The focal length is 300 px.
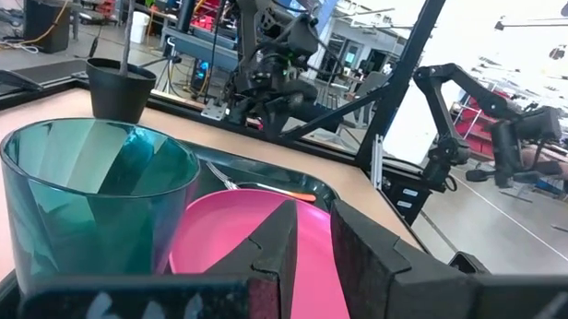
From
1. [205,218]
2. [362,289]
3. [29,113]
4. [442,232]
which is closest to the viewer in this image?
[362,289]

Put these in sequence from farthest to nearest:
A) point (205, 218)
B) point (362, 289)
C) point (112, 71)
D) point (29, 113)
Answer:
point (112, 71) > point (29, 113) > point (205, 218) > point (362, 289)

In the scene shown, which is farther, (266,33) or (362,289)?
(266,33)

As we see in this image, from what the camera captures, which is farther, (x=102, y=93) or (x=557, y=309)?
(x=102, y=93)

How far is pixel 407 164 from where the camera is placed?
1.030 meters

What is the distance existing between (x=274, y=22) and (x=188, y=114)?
14.11 inches

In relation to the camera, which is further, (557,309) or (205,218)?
(205,218)

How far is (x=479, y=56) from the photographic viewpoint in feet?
14.301

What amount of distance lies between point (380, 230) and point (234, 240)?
0.321 meters

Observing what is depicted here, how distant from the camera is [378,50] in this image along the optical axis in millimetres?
4852

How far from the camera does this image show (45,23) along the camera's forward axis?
164.08 inches

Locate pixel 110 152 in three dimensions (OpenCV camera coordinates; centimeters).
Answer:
(-11.1, -0.4, 19.1)

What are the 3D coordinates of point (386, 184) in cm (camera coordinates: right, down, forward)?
(31.8, 7.8, 91.9)

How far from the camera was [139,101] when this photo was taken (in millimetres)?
627

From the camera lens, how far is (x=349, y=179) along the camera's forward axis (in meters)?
0.764

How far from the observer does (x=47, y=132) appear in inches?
6.34

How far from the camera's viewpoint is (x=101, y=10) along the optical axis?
5140 mm

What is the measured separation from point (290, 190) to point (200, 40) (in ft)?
3.488

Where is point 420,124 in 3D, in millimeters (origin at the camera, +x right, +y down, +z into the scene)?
(1878, -489, 4096)

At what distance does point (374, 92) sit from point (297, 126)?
0.742ft

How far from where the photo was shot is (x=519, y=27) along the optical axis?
13.532 ft

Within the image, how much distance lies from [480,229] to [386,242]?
4.359 m

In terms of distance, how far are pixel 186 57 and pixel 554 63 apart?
489.9cm
